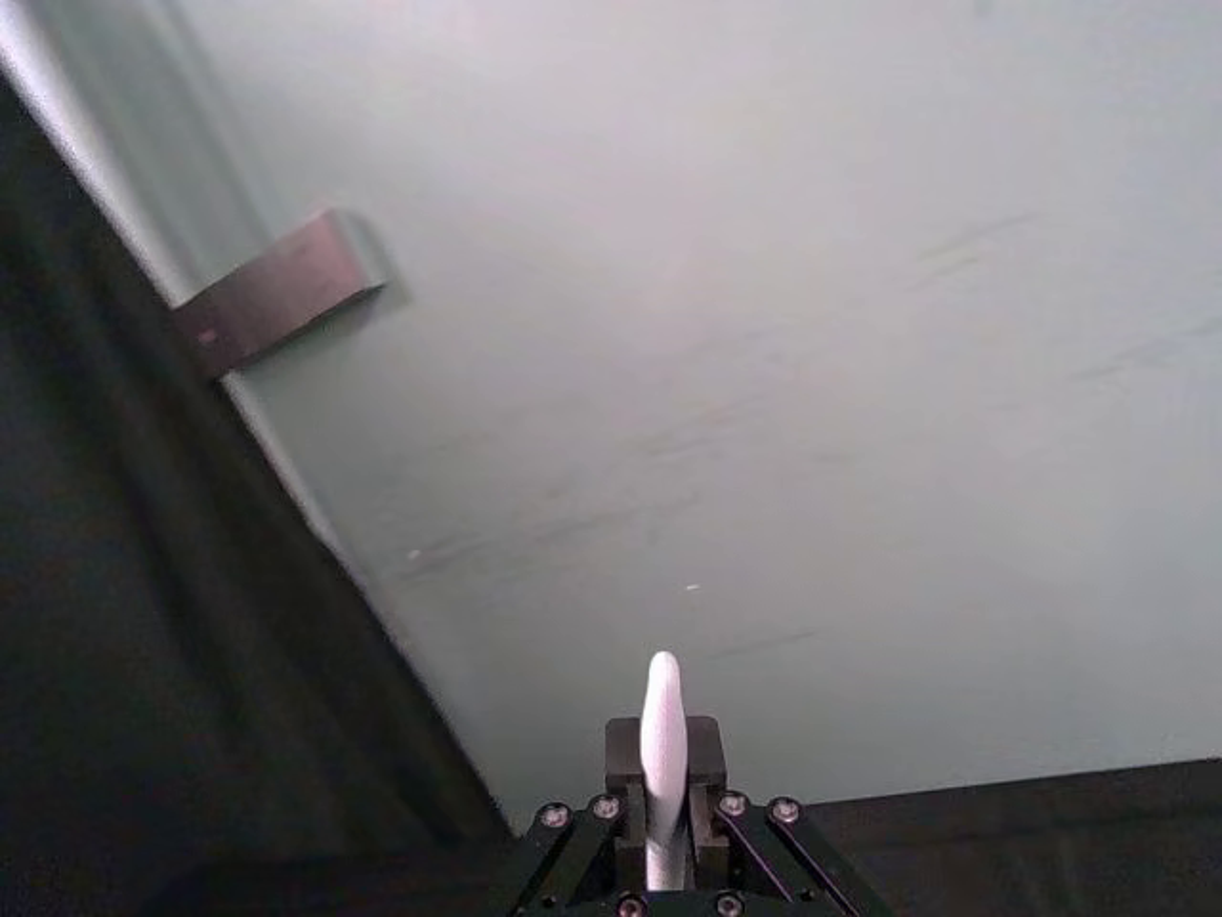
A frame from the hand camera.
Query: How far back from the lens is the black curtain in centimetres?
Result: 86.9
